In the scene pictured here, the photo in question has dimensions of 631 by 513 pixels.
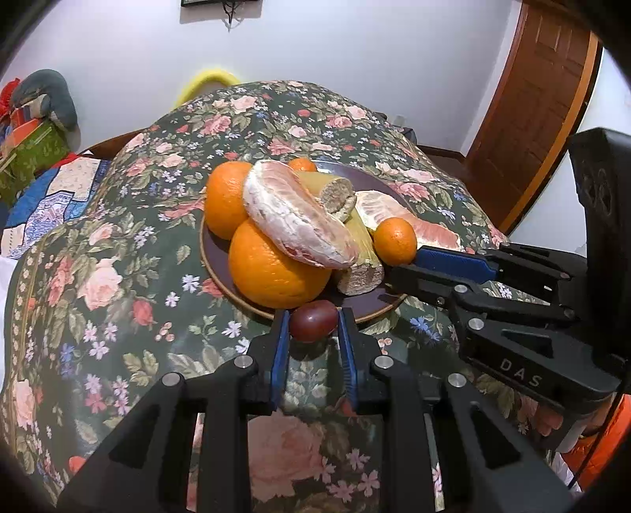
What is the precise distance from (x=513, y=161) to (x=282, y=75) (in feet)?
5.87

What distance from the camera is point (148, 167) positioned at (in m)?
0.31

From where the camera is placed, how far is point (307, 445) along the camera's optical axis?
10.4 centimetres

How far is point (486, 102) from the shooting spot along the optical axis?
140.2 cm

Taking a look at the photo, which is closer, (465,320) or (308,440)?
(465,320)

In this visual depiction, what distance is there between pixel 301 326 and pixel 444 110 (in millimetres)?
2107

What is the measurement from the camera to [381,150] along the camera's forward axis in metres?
0.39

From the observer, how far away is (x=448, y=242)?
0.17 metres

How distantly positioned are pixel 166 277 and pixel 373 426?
0.17m

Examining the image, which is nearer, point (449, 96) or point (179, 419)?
point (179, 419)

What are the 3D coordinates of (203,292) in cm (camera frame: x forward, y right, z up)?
(15.6, -7.9, -2.7)

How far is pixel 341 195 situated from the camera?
0.517 feet

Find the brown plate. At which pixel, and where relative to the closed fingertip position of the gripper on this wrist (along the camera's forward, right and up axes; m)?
(215, 256), offset (0.040, -0.075, 0.033)

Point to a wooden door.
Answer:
(540, 98)

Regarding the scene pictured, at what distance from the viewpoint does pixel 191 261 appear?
0.556ft

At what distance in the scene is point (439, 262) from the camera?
146 mm

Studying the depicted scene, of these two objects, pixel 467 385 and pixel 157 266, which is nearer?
pixel 467 385

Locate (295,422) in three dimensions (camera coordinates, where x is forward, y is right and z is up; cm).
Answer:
(11.4, -1.2, -9.5)

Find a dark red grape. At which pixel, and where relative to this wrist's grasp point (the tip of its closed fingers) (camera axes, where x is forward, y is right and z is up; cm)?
[314,323], offset (-1.5, -0.1, 0.1)

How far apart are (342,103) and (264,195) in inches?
20.40
